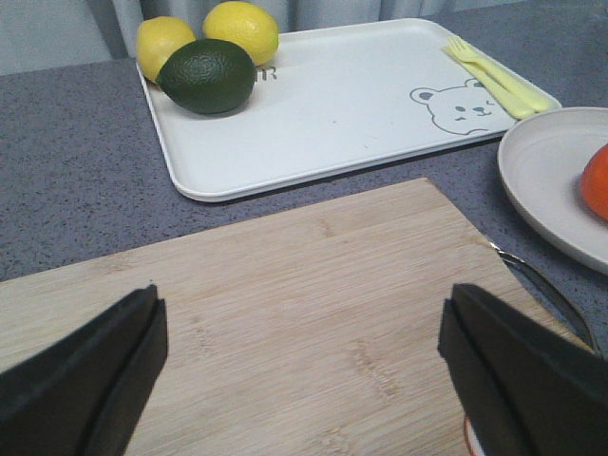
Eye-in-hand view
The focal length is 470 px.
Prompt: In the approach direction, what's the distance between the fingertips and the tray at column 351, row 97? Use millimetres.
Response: Roughly 387mm.

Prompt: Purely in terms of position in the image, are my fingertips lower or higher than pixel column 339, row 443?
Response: In the image, the fingertips appear higher than pixel column 339, row 443.

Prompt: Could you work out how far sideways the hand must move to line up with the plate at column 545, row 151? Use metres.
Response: It comes to 0.216m to the right.

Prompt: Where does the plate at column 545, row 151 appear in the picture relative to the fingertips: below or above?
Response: The plate at column 545, row 151 appears above the fingertips in the picture.

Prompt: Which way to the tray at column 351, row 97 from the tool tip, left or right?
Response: Hmm, right.

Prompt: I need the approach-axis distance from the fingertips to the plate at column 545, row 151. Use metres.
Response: 0.306m forward.

